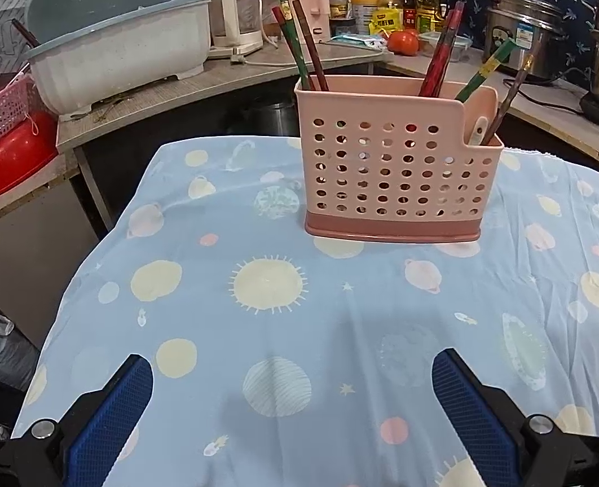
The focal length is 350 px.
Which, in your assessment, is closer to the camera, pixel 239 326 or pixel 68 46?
pixel 239 326

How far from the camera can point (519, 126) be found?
2.035ft

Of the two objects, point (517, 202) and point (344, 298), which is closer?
point (344, 298)

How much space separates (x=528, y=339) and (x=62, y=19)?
1014 mm

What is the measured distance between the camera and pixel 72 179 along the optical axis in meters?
0.578

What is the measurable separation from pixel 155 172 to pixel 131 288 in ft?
0.714

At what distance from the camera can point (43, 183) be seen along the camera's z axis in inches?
21.30

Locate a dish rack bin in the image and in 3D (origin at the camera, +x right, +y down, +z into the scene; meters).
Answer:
[120,39], at (-0.342, -0.398, 0.521)

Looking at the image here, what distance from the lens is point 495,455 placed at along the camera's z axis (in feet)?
0.193

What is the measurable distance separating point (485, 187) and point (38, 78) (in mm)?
761

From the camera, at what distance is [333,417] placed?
212 mm

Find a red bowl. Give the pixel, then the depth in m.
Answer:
(12, 157), 0.545 m

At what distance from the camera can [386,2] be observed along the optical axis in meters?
0.921

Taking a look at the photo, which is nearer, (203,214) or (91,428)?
(91,428)

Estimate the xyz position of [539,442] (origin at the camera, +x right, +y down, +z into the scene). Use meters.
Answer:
(0.051, 0.041, 0.051)

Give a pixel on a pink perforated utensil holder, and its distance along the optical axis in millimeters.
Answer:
(396, 162), 284 millimeters

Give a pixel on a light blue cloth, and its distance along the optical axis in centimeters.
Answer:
(346,315), 27.5 centimeters

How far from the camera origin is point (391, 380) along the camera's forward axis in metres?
0.229

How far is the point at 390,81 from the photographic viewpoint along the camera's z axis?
295 millimetres

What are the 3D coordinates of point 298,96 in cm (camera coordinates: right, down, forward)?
(-0.1, -11.9, 26.5)

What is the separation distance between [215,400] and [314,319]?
3.99 inches
